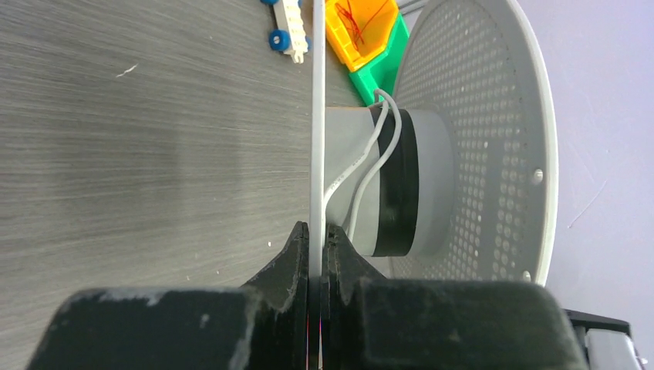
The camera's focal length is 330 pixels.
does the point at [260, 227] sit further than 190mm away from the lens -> yes
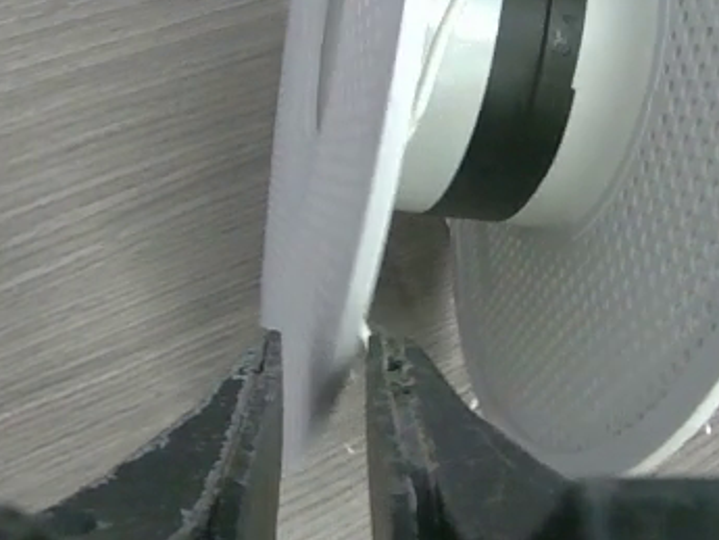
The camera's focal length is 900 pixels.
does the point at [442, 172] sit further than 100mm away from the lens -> yes
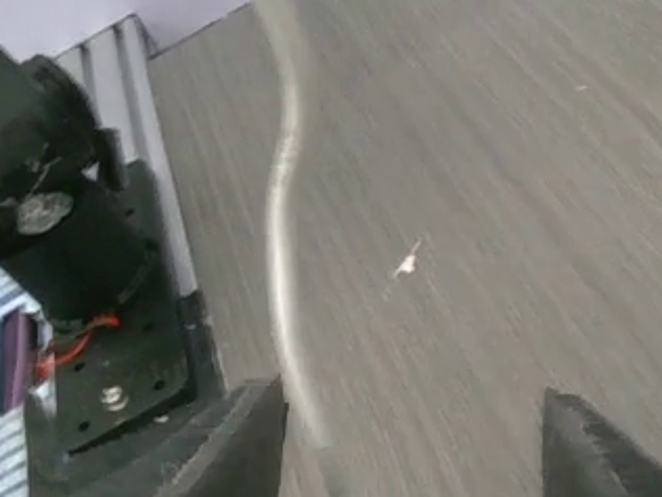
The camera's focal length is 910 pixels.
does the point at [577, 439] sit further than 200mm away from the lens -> no
